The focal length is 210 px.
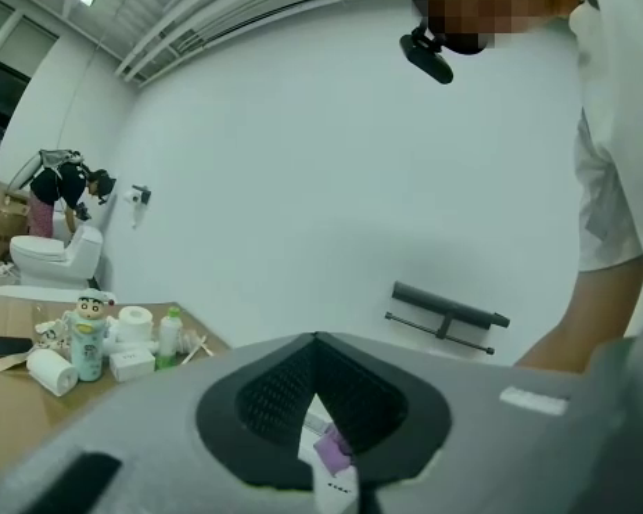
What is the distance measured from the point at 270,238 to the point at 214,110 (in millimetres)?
995

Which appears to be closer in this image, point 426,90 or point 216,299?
point 426,90

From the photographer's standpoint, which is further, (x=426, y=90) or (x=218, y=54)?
(x=218, y=54)

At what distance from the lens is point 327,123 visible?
70.4 centimetres

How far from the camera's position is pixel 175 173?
1.050 m

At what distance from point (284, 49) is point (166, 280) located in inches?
58.71

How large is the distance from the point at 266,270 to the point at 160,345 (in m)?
0.414

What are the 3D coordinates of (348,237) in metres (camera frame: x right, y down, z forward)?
(0.084, -0.059, 0.638)

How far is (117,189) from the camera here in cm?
146.7

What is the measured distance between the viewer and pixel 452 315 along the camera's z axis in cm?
44.7

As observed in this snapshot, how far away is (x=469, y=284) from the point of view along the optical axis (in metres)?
0.507

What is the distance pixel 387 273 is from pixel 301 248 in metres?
0.284

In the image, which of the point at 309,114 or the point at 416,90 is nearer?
the point at 416,90

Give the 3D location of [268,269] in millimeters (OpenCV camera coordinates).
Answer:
(-189, 46, 730)

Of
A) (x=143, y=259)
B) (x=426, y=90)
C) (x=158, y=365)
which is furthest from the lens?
(x=143, y=259)

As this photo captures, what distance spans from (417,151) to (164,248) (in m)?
1.291

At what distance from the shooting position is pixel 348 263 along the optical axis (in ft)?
2.070

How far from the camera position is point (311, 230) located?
684 mm

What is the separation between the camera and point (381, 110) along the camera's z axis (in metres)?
0.632

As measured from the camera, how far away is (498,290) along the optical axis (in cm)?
47.6

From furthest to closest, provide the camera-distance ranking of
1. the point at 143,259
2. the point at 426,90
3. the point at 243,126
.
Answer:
the point at 143,259 → the point at 243,126 → the point at 426,90

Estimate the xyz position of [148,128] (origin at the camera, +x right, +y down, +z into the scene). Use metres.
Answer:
(-1.641, -1.186, 1.380)

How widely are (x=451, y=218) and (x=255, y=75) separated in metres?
1.263
